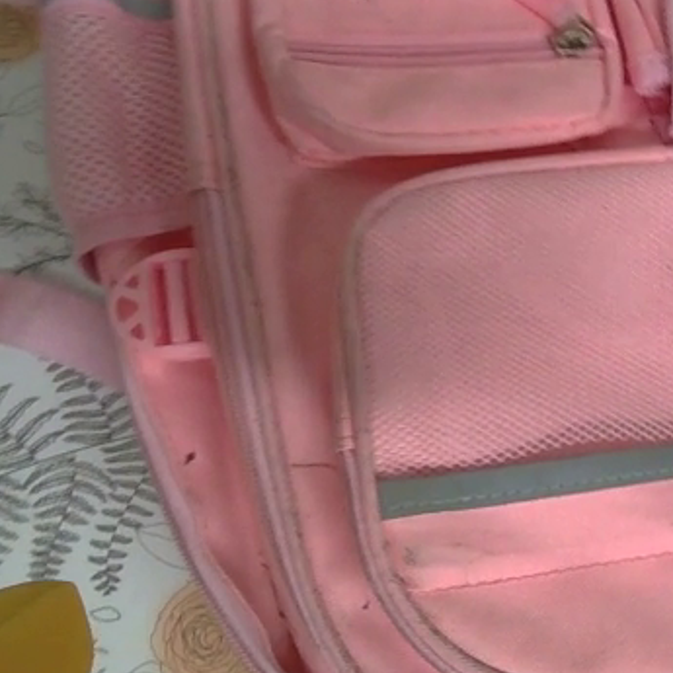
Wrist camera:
width of the pink plastic buckle at (153,301) in scene (cm): 2.4
distance the pink plastic buckle at (153,301) to the zip slider at (572,38) (cm): 15.5
